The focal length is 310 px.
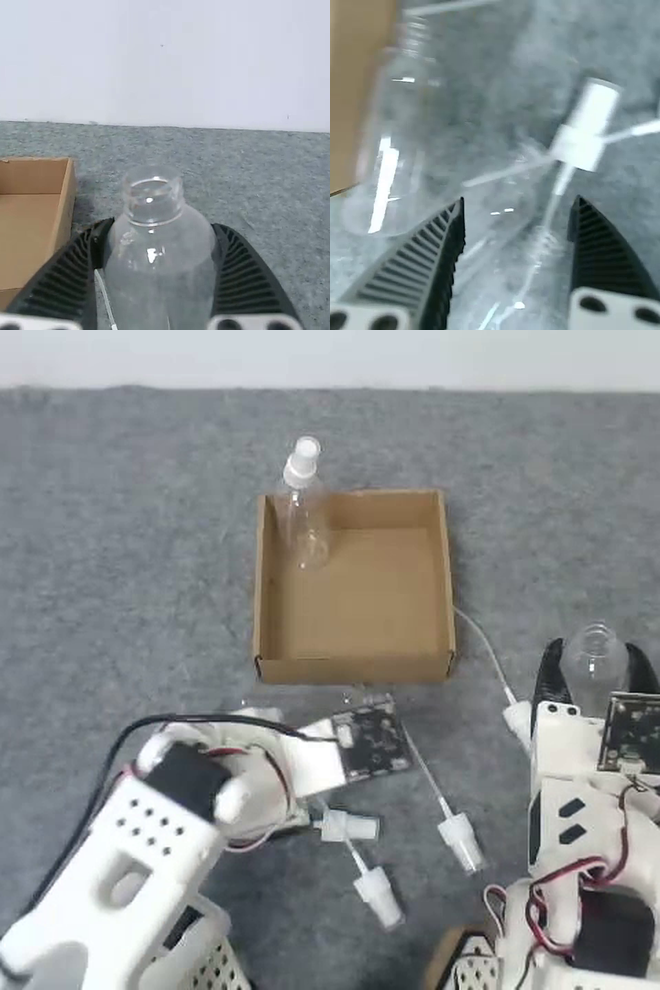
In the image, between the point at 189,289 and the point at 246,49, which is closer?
the point at 189,289

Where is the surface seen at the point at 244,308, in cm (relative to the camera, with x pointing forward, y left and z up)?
(8.2, -2.1, -3.7)

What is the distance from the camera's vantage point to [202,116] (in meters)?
0.462

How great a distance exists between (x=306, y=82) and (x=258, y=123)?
8.3 cm

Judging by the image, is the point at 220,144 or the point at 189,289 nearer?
the point at 189,289

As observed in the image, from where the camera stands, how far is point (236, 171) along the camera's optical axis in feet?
1.250

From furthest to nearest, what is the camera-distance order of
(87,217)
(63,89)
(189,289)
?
1. (63,89)
2. (87,217)
3. (189,289)

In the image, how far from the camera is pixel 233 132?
447 millimetres

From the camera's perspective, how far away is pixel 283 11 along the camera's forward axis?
38.3 centimetres

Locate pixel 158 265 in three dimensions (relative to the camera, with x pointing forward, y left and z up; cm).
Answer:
(10.3, 0.2, -3.3)

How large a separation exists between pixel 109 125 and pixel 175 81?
113mm

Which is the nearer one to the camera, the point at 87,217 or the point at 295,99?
the point at 87,217

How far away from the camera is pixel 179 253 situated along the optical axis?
105 millimetres

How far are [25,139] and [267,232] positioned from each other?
324 mm

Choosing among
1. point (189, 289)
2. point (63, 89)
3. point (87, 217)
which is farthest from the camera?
point (63, 89)

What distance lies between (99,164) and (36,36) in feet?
0.608

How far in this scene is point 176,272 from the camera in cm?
10.3

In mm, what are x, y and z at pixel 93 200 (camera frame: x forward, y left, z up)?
(334, 78, -38)

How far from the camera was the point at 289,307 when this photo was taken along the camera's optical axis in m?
0.080

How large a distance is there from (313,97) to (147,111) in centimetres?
23.5

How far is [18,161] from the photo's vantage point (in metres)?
0.308

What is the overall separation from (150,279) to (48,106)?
0.406m

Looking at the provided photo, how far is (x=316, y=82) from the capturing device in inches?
17.15
